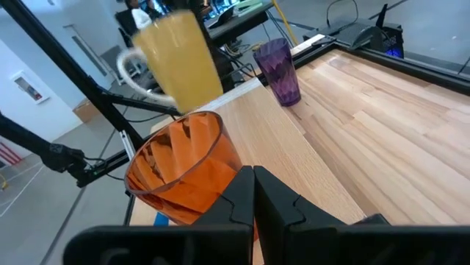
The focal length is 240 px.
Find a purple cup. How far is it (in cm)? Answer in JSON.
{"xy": [273, 57], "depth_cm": 56.7}
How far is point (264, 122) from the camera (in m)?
0.364
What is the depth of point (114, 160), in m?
0.885
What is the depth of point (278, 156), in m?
0.293
